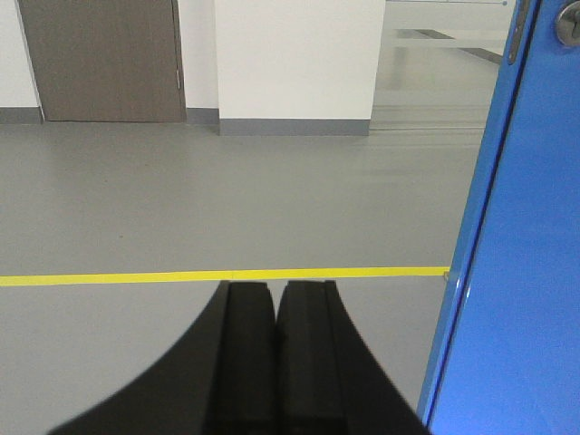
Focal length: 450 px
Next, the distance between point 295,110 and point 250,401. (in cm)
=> 282.1 centimeters.
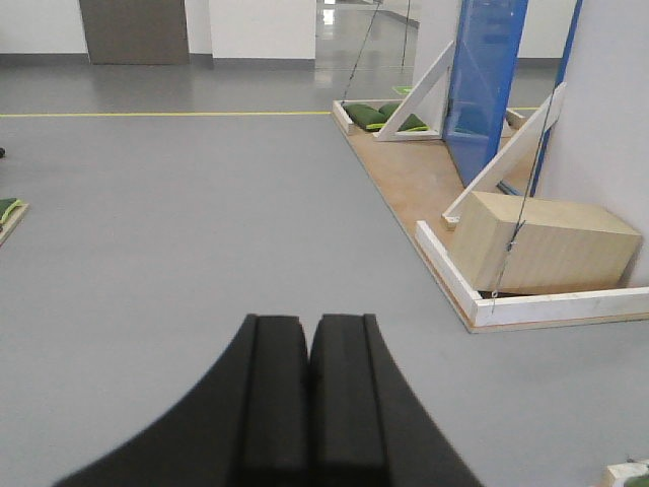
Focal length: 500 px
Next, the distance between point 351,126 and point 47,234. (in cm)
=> 178.9 centimeters.
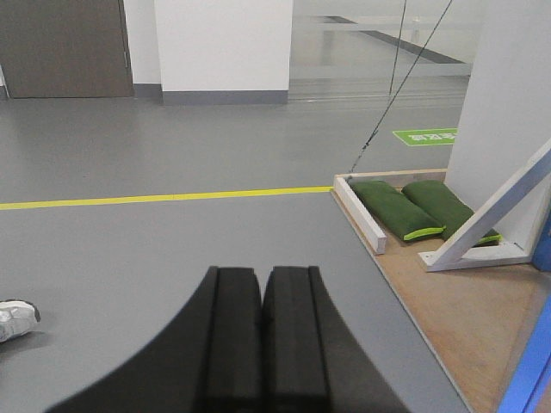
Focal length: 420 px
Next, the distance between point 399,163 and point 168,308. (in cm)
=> 155.8 centimeters.
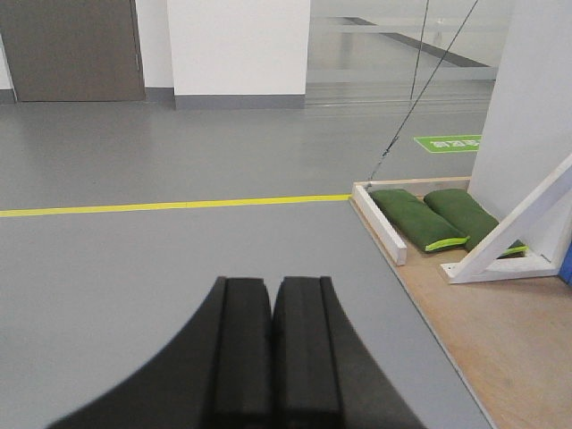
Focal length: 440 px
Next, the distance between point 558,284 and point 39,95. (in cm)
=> 343.5 centimeters.
